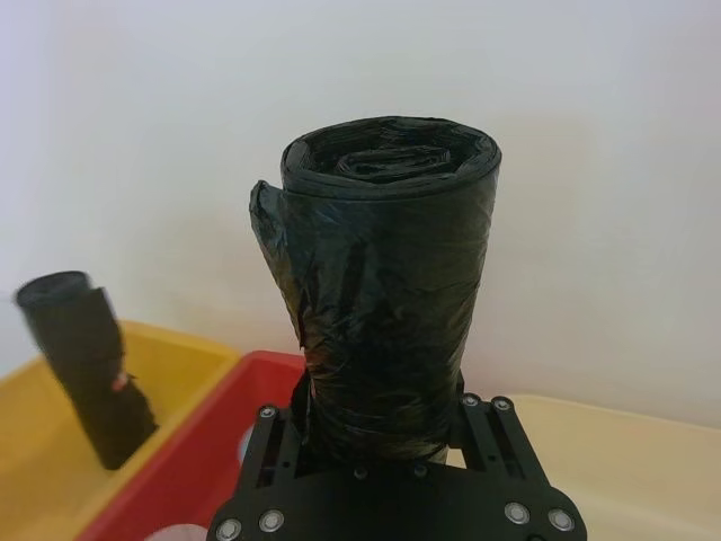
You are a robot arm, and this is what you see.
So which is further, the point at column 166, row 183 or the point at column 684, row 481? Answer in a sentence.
I'd go with the point at column 166, row 183.
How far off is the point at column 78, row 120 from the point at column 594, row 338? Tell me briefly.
Somewhere around 490 mm.
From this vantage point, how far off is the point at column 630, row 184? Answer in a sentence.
The point at column 630, row 184 sits about 251 mm away.
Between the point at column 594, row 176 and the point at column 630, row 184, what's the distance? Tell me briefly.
19 mm
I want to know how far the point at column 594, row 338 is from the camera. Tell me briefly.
Somewhere near 307 mm.
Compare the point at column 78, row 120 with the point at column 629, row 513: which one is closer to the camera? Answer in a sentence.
The nearer one is the point at column 629, row 513.
